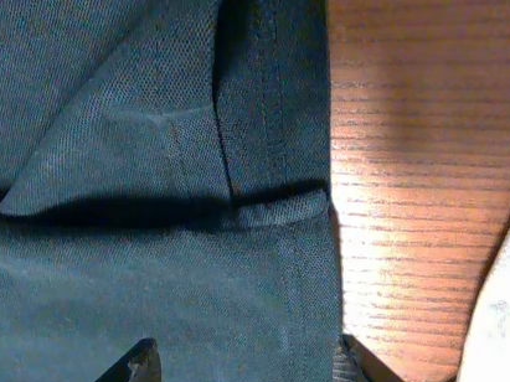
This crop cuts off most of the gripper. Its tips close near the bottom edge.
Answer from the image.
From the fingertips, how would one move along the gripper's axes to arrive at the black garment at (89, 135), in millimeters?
left: 51mm, up: 42mm, forward: 59mm
